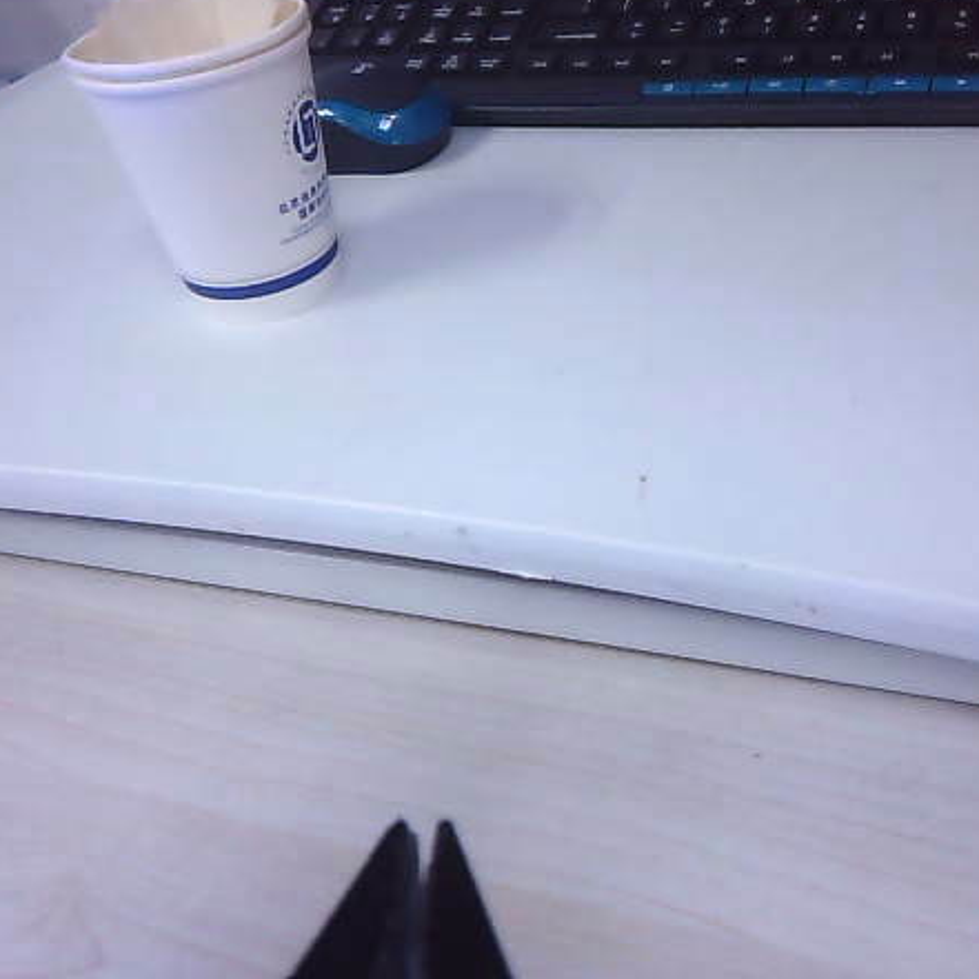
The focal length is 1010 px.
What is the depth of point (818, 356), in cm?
29.4
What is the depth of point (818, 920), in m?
0.24
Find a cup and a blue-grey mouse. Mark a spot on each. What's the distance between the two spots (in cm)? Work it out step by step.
Cup: pixel (192, 69), depth ~ 28.6 cm
Blue-grey mouse: pixel (385, 118), depth ~ 42.4 cm
Difference in the image plane ~ 4.7 cm
Depth difference = 42.4 - 28.6 = 13.8 cm
Total distance = sqrt(difference in the image plane**2 + depth difference**2) = sqrt(4.7**2 + 13.8**2) = 14.6 cm
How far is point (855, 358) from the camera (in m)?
0.29
